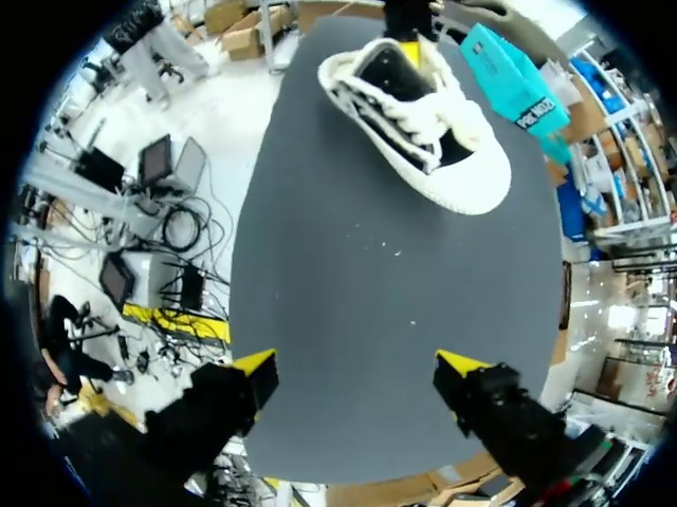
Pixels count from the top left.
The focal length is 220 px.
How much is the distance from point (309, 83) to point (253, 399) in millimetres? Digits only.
451
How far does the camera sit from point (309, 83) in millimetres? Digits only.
292
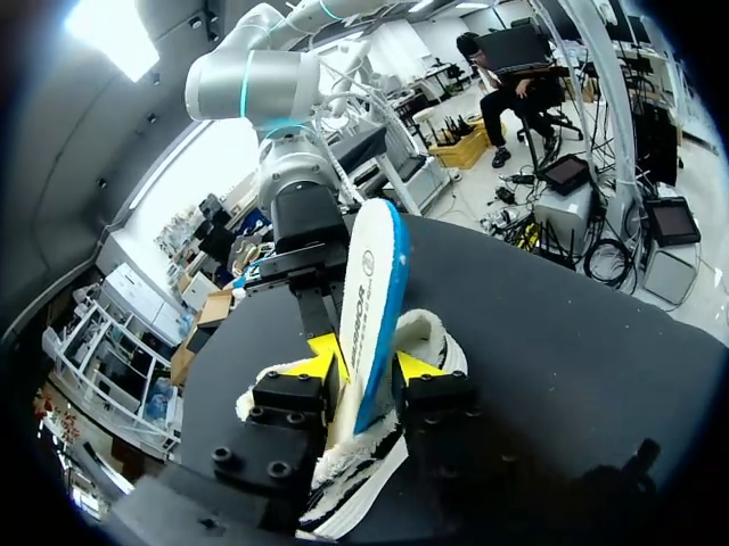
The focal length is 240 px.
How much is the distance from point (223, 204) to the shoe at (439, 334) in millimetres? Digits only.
4413
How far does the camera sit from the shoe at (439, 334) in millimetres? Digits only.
154
